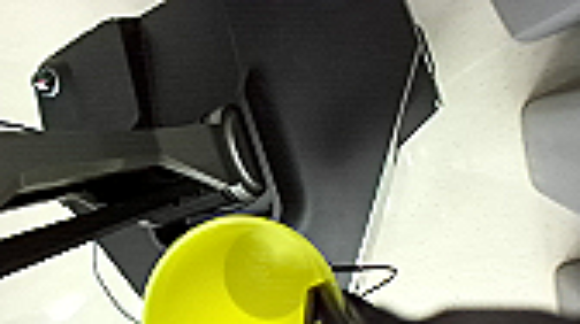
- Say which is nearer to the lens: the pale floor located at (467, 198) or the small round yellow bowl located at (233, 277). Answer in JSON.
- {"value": "small round yellow bowl"}
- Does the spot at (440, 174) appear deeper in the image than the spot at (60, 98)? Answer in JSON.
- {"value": true}
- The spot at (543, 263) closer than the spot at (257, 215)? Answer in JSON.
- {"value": false}
